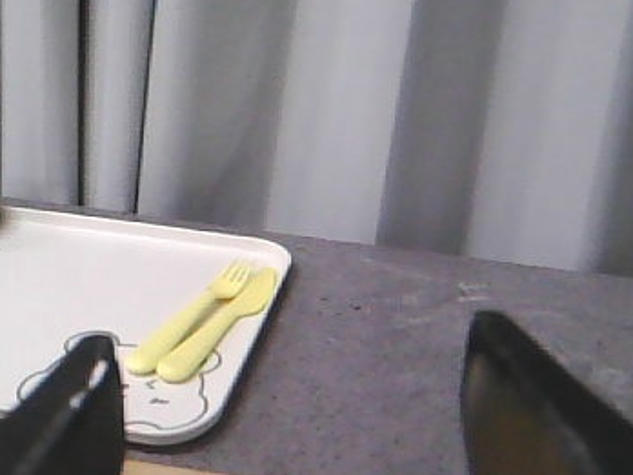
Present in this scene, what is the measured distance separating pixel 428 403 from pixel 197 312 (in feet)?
0.555

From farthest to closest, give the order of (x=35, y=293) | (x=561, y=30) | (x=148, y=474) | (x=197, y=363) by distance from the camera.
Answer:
(x=561, y=30) → (x=35, y=293) → (x=197, y=363) → (x=148, y=474)

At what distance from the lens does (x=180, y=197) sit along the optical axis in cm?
81.6

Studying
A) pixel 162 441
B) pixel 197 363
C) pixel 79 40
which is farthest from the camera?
pixel 79 40

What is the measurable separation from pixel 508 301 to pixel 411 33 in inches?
8.84

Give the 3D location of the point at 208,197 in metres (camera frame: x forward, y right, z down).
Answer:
(0.829, -0.101, -0.037)

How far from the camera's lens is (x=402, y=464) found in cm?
51.6

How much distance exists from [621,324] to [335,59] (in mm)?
311

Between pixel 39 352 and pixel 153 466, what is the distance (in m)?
0.154

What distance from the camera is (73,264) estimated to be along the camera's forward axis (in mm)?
697

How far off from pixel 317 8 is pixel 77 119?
238 millimetres

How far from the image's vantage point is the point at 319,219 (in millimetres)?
823

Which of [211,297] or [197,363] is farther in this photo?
[211,297]

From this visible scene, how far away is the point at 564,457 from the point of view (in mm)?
83

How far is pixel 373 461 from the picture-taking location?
1.696ft

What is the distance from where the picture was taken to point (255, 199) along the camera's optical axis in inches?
33.29

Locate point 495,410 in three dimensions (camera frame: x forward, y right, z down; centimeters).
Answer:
(10.1, 1.9, 1.8)

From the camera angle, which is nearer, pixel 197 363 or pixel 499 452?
pixel 499 452

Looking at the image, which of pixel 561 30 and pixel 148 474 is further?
pixel 561 30

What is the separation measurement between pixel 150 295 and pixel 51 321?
0.075 metres

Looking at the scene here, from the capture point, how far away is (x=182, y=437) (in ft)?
1.674

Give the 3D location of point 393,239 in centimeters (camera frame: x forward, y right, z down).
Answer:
(80.9, 6.9, 0.1)

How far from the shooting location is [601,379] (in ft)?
2.011
